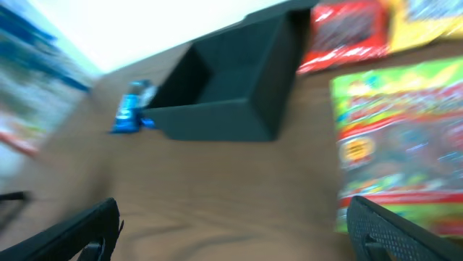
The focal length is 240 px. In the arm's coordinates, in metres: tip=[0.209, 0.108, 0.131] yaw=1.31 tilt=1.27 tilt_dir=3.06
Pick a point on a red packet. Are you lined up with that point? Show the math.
Red packet: at (349, 40)
Spot straight below the gripper: below the image
Offset right in the image ≈ 0.117 m
Offset up in the image ≈ 0.262 m
Image right, in the arm's axes = (cos(yaw), sin(yaw)) = (cos(1.31), sin(1.31)) = (0.258, 0.966)
Image up, in the arm's axes = (-sin(yaw), cos(yaw)) = (-0.966, 0.258)
Move = offset right × image right + offset up × image up = 0.117 × (0.258, 0.966) + 0.262 × (-0.966, 0.258) = (-0.223, 0.181) m
New position = tip + move = (0.209, 0.108) + (-0.223, 0.181) = (-0.014, 0.289) m
Length of the move = √((-0.223)² + 0.181²) = 0.287 m
Lined up (within 0.02 m)? 0.287 ≥ 0.02, so no
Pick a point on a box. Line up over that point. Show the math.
Box: at (218, 102)
Spot straight below the gripper: below the image
Offset right in the image ≈ -0.048 m
Offset up in the image ≈ 0.166 m
Image right, in the arm's axes = (cos(yaw), sin(yaw)) = (cos(1.31), sin(1.31)) = (0.258, 0.966)
Image up, in the arm's axes = (-sin(yaw), cos(yaw)) = (-0.966, 0.258)
Move = offset right × image right + offset up × image up = -0.048 × (0.258, 0.966) + 0.166 × (-0.966, 0.258) = (-0.173, -0.004) m
New position = tip + move = (0.209, 0.108) + (-0.173, -0.004) = (0.036, 0.104) m
Length of the move = √((-0.173)² + (-0.004)²) = 0.173 m
Already lined up (within 0.02 m)? 0.173 ≥ 0.02, so no
